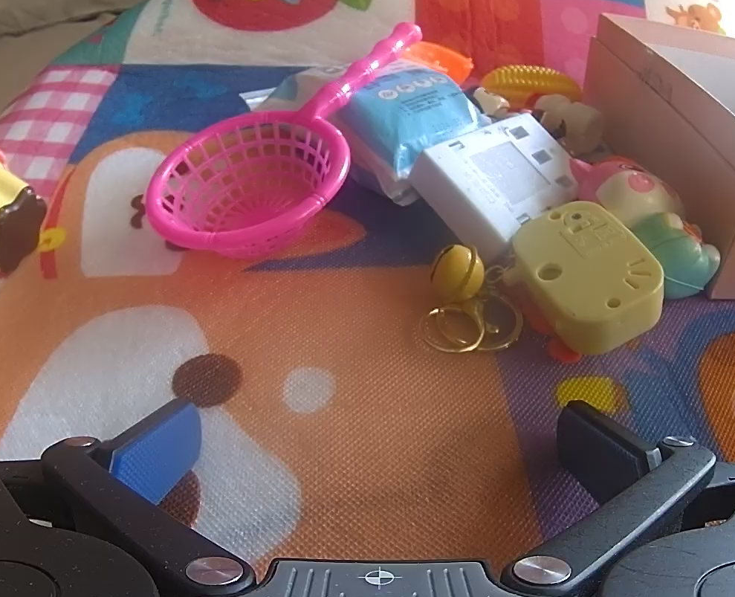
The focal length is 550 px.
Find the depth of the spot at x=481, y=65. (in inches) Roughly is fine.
14 in.
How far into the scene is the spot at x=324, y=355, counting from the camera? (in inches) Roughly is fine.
Estimated at 7 in.
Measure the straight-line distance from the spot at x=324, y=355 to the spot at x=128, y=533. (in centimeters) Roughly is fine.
Roughly 11 cm in a straight line.
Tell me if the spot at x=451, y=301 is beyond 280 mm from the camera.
No
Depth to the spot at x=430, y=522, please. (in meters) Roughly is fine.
I'd estimate 0.13 m.
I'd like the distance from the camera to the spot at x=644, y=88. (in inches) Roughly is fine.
9 in.
